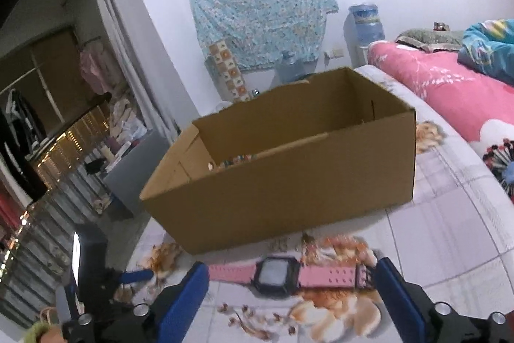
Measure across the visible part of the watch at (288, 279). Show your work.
Physical size ≈ 4.0 cm
Opposite edges: (288, 256), (288, 296)
Size in the image = 296 − 256 = 40 px
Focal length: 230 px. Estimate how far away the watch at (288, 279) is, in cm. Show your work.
Depth = focal length × physical size / size in the image = 230 × 4.0 / 40 = 23.0 cm
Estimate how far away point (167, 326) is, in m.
0.064
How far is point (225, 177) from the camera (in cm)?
20.1
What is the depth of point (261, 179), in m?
0.205
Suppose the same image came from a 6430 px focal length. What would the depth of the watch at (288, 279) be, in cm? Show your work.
Depth = focal length × physical size / size in the image = 6430 × 4.0 / 40 = 643.0 cm
